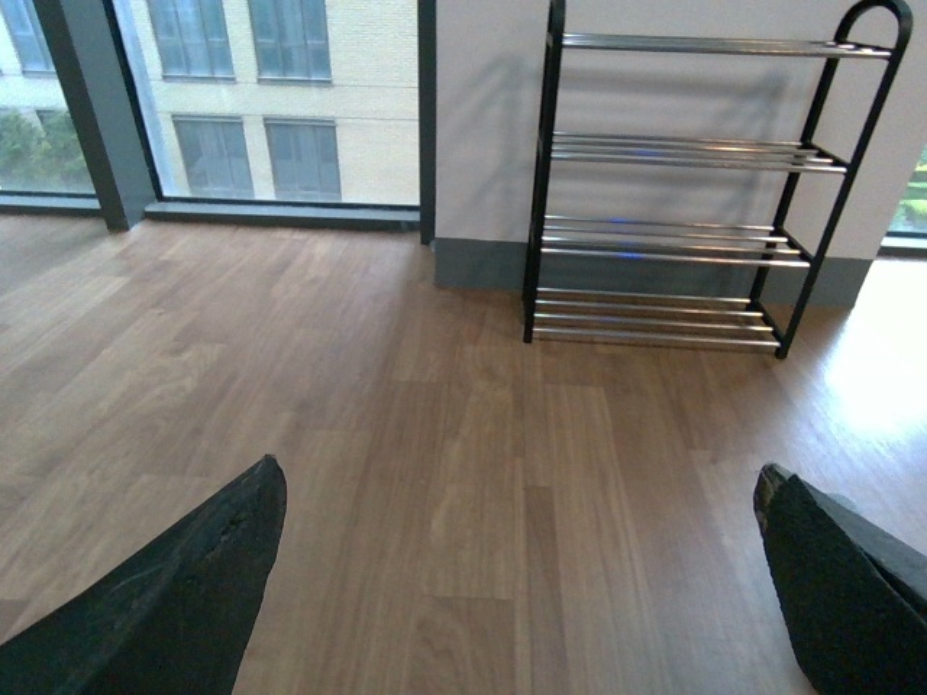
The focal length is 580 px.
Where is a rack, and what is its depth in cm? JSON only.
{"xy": [558, 312], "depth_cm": 118.3}
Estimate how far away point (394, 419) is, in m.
0.893
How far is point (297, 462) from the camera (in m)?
0.811
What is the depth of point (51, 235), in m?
1.522
